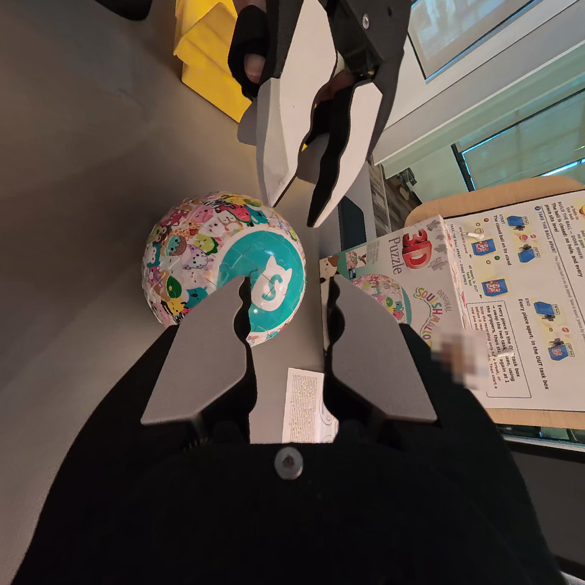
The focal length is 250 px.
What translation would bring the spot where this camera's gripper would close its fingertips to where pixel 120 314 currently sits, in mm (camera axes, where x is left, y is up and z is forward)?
(141, -26, 58)

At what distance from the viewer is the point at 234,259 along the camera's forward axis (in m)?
0.15

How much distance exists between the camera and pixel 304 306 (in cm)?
37.7

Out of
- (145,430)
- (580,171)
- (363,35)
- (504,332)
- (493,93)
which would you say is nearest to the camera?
(145,430)

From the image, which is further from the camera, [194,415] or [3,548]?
[3,548]

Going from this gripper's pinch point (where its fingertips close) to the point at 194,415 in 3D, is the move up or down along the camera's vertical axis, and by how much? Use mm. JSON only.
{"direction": "down", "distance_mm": 38}

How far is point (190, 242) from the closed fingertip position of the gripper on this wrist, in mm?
64

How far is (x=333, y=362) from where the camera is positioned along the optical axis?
0.08 meters

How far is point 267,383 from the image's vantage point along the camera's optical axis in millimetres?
297

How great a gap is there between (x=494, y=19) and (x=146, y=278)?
3720 mm

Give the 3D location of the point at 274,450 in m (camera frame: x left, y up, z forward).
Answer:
(0.004, -0.034, 0.052)

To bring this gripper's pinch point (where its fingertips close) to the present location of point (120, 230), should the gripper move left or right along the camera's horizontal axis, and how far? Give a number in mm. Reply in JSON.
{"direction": "left", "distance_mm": 150}

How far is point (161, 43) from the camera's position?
28.9cm

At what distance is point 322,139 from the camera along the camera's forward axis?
0.572 ft

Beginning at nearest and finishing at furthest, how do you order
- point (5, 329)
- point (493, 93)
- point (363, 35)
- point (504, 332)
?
point (363, 35) < point (5, 329) < point (504, 332) < point (493, 93)

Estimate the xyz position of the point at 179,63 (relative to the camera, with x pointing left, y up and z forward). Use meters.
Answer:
(0.139, 0.282, 0.302)

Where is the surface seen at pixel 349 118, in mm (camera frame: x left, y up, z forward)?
(-34, 102, 145)

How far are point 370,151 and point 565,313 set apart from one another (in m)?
0.35

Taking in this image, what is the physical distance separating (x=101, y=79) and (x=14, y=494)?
0.33m

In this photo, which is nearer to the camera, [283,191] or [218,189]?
[283,191]

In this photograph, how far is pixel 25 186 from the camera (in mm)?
178

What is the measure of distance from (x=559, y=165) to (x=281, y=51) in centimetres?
583.9

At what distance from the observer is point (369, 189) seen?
69.1 cm

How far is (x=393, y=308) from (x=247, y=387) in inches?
11.44

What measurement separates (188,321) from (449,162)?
467.8 cm

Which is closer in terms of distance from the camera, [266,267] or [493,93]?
[266,267]

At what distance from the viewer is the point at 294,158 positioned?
5.01 inches
